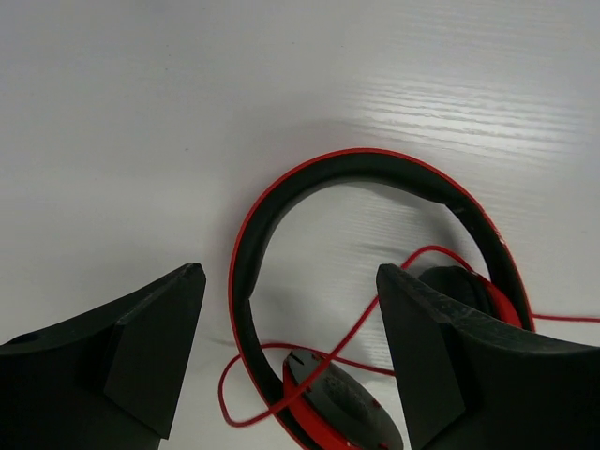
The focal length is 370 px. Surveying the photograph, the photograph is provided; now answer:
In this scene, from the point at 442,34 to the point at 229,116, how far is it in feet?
0.495

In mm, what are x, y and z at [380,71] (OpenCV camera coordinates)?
(51, -105, 242)

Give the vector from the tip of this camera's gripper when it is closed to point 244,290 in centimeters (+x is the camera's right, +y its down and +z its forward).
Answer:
(-3.0, 2.1, 7.8)

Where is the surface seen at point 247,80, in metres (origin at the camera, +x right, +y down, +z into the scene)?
(-0.037, -0.100, 0.243)

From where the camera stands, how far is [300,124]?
0.247 m

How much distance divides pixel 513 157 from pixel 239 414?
0.271 metres

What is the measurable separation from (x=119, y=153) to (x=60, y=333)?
20.1cm

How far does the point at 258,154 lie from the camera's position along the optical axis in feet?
0.819

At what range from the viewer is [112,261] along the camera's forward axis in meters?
0.259

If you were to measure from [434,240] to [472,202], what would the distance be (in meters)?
0.049

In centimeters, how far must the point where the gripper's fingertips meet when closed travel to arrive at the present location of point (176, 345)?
5.1

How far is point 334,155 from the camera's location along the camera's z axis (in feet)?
0.723

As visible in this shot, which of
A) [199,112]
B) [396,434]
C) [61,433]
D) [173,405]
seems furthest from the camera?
[199,112]

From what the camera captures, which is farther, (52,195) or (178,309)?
(52,195)

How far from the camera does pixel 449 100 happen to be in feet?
0.804

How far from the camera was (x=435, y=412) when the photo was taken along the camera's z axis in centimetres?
8.6

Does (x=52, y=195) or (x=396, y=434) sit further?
(x=52, y=195)

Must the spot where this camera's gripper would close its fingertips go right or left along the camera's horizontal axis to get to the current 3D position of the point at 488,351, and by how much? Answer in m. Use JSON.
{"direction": "right", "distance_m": 0.037}

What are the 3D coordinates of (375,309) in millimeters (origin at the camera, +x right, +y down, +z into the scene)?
(52, 57, 264)

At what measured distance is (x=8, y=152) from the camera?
24.9 cm

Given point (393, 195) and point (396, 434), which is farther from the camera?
point (393, 195)

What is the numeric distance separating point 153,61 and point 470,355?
10.06 inches

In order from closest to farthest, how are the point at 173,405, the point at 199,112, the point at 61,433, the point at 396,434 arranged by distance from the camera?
the point at 61,433
the point at 173,405
the point at 396,434
the point at 199,112

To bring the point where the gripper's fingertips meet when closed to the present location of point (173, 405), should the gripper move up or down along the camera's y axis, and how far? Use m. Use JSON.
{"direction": "down", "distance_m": 0.041}

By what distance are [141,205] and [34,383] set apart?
0.700 ft

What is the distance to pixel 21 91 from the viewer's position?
9.59 inches

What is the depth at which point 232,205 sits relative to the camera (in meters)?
0.254
